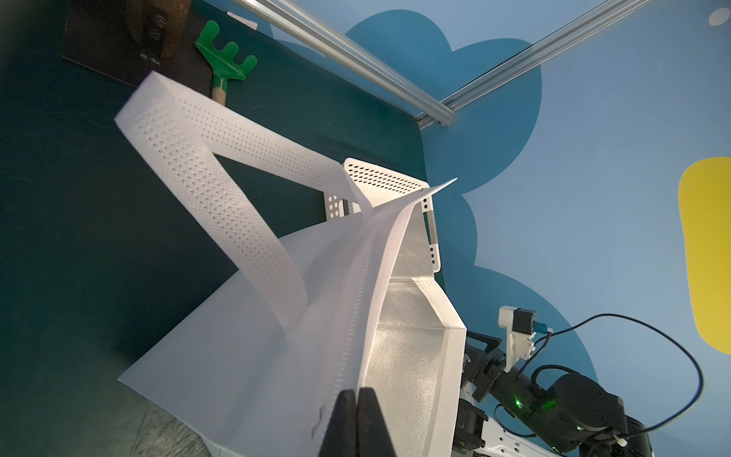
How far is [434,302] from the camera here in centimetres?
32.1

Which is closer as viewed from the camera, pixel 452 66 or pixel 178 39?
pixel 178 39

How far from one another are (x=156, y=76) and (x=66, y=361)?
0.291m

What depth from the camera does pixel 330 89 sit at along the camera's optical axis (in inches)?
20.95

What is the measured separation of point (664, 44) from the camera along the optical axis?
0.523 metres

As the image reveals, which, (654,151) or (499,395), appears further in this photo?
(654,151)

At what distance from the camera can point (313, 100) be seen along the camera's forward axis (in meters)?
0.497

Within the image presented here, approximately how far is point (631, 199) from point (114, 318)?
92.6 centimetres

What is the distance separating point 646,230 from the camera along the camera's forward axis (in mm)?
557

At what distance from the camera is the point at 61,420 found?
23.3 cm

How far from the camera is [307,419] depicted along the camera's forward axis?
4.11 inches

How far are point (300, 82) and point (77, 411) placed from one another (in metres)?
0.516

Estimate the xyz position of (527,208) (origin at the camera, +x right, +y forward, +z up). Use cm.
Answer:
(45.7, 70.0, 8.9)

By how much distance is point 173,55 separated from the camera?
325mm

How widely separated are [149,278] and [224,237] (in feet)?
0.819

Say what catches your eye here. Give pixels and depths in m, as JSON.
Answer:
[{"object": "green toy rake", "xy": [225, 59], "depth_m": 0.368}]

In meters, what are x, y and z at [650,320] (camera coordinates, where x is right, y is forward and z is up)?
(0.638, 0.563, -0.158)

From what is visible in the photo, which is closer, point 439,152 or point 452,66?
point 452,66
